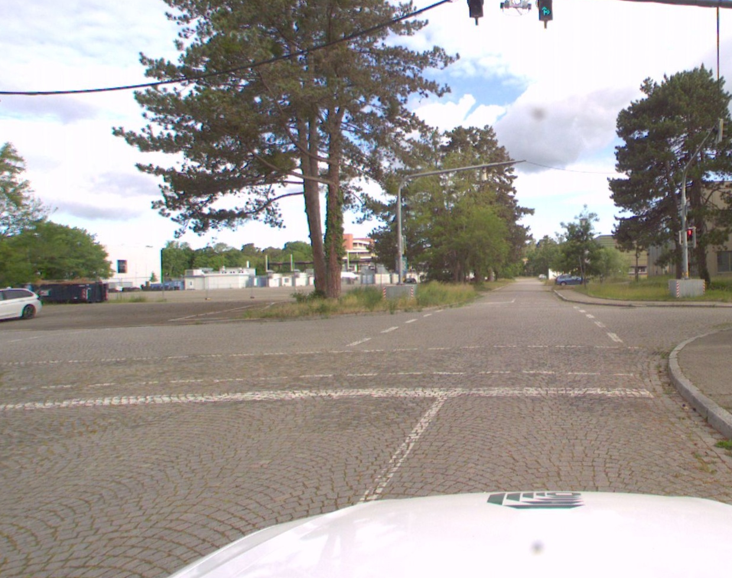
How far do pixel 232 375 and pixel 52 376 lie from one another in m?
3.85

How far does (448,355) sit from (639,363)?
3.59 metres

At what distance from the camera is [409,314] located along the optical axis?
78.4ft

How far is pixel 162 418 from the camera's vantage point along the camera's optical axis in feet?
24.8

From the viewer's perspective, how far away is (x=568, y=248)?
4951cm

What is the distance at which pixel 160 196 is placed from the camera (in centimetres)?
2941

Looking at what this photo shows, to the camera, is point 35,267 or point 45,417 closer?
point 45,417

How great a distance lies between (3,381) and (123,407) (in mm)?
5231

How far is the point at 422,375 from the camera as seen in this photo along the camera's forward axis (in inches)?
353

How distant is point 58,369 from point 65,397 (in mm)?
4178

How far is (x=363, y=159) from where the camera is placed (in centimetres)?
3392

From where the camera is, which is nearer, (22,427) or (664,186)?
(22,427)

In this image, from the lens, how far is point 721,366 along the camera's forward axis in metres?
7.60

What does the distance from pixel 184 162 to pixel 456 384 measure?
21.3m

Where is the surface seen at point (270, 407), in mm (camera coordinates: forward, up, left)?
(7722, -1440, 1048)

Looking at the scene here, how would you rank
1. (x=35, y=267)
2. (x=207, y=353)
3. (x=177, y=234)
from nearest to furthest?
(x=207, y=353) → (x=177, y=234) → (x=35, y=267)

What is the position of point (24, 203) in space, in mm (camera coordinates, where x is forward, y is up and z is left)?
(39914, 4970, 18676)

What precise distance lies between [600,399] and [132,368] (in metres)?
9.39

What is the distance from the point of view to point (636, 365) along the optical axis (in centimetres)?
882

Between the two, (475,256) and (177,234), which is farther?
(475,256)

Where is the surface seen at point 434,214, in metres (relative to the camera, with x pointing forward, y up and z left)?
(60.18, 7.68, -7.51)

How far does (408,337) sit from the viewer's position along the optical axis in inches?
582

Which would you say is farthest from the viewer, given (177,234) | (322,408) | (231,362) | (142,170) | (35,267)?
(35,267)
